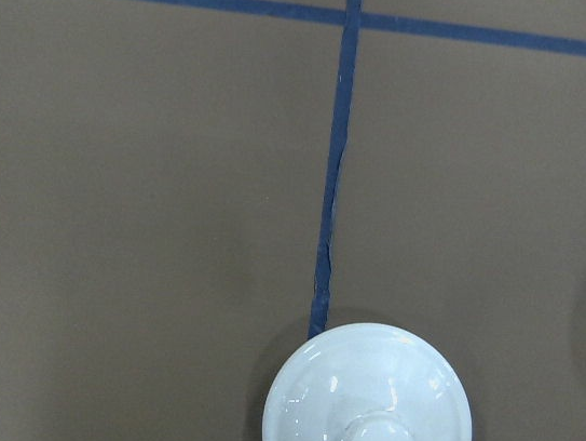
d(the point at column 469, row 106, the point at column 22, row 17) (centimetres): 26.3
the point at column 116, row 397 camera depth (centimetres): 27.0
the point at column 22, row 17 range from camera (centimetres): 29.0
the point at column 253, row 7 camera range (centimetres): 29.3
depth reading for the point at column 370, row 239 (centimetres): 28.1
